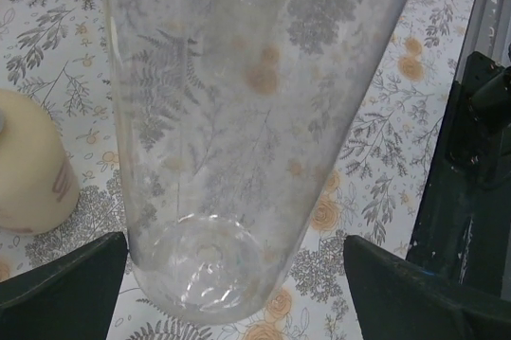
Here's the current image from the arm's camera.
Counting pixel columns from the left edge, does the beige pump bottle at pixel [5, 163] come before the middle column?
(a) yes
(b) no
(a) yes
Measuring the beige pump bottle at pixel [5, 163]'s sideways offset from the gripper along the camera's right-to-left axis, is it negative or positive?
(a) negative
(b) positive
(b) positive
